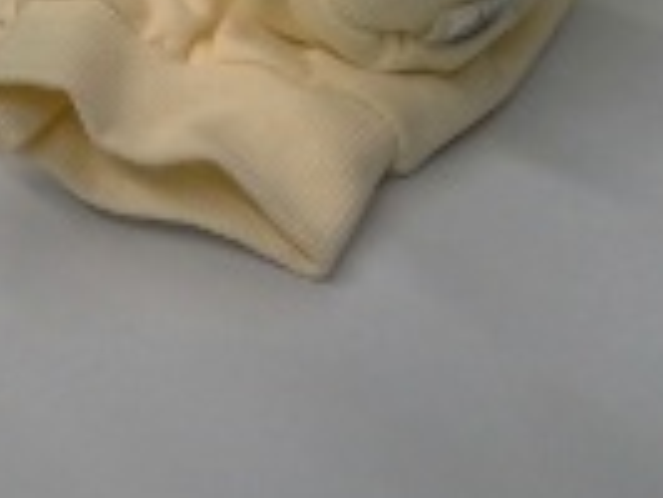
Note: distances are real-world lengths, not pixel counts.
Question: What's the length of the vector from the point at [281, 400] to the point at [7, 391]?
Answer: 5.1 cm

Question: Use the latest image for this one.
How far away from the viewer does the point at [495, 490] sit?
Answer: 17.5 cm

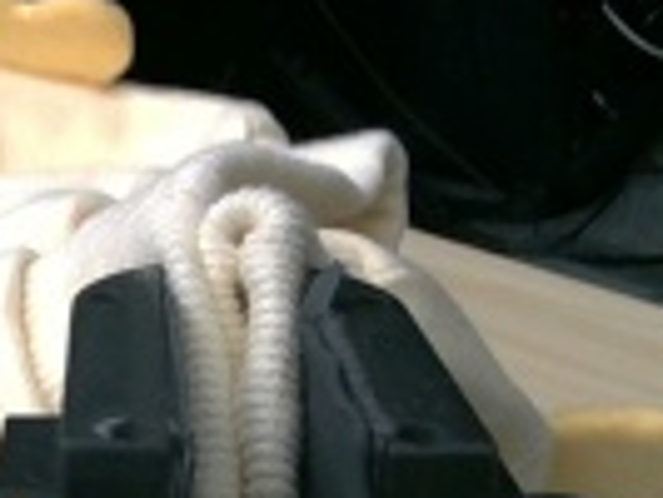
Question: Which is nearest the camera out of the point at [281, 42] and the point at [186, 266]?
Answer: the point at [186, 266]

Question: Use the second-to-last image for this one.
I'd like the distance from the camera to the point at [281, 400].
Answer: 19.0 cm

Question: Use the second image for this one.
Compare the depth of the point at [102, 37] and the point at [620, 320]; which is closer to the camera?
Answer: the point at [102, 37]

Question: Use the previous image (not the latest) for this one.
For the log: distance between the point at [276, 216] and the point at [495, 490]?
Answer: 6.4 cm

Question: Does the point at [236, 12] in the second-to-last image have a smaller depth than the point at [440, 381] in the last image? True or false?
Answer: false

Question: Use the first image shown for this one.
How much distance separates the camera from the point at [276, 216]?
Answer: 20.5 cm

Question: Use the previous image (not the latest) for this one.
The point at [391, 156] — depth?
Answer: 22.0 cm

